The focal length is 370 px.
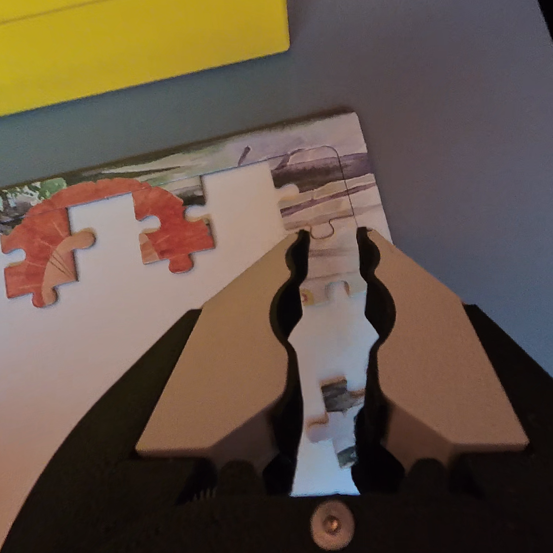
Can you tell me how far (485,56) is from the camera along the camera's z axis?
15.7 cm

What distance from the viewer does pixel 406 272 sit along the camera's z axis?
103mm

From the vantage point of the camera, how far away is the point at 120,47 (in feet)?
0.523

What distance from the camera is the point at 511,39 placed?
0.156 m

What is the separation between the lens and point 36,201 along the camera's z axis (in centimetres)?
18.9

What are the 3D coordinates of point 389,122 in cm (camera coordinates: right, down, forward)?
(5.4, -7.1, 16.3)

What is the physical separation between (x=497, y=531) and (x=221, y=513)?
37mm

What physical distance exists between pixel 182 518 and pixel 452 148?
0.543ft

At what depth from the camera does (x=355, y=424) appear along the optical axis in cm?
15.2

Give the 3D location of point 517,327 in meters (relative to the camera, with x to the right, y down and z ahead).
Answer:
(0.105, 0.022, 0.144)

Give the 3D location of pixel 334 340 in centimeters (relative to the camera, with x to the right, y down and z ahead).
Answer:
(2.7, 2.7, 15.8)

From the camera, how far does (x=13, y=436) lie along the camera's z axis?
178mm

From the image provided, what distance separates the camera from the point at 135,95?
187 millimetres

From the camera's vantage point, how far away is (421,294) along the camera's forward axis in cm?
9.4
